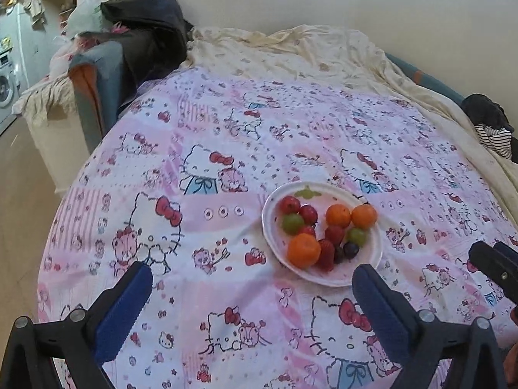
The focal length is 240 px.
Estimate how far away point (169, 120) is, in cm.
45.2
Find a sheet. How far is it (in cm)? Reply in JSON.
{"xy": [325, 54], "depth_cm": 117.1}
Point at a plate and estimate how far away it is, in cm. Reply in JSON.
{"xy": [321, 195], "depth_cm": 40.4}
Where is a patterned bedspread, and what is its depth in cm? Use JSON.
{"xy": [234, 341], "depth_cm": 22.1}
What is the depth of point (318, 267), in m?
0.309
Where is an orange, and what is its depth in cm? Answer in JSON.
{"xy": [304, 249], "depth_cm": 28.5}
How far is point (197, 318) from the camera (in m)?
0.226
